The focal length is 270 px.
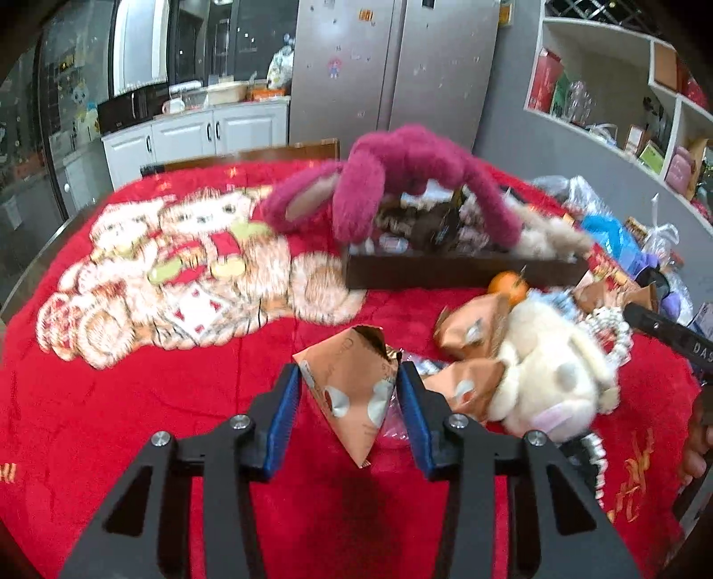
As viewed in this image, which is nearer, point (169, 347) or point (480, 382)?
point (480, 382)

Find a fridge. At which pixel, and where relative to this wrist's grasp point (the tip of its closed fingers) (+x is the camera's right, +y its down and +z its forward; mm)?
[392,67], offset (183, -1005, 707)

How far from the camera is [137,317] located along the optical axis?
17.2 centimetres

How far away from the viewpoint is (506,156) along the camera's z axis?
977 millimetres

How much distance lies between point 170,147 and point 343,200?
5.709 feet

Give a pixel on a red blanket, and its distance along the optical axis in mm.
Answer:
(134, 423), 117 mm

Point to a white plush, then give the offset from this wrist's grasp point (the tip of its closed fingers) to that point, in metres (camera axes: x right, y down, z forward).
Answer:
(548, 379), offset (0.112, 0.011, -0.011)

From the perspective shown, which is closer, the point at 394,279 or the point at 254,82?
the point at 394,279

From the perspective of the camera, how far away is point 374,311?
20.6 centimetres

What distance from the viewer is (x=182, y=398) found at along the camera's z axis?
0.137 metres

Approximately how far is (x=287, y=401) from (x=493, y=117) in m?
1.458

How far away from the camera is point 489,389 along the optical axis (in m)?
0.121

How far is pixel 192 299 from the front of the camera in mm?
193

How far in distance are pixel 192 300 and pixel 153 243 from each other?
0.119 metres

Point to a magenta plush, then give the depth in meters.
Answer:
(401, 178), 0.209 meters

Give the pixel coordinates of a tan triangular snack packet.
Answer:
[352, 397]

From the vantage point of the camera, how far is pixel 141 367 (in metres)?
0.145

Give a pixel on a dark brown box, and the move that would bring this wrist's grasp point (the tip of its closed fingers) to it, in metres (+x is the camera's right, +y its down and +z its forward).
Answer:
(446, 270), offset (0.079, -0.057, 0.083)

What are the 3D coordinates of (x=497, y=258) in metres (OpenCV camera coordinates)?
(0.128, -0.034, 0.211)

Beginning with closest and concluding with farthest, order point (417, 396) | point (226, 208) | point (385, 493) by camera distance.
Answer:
point (417, 396) → point (385, 493) → point (226, 208)

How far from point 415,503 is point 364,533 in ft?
0.103

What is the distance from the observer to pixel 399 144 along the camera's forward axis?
204mm

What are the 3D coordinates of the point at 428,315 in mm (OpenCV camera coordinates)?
(62, 14, 208)
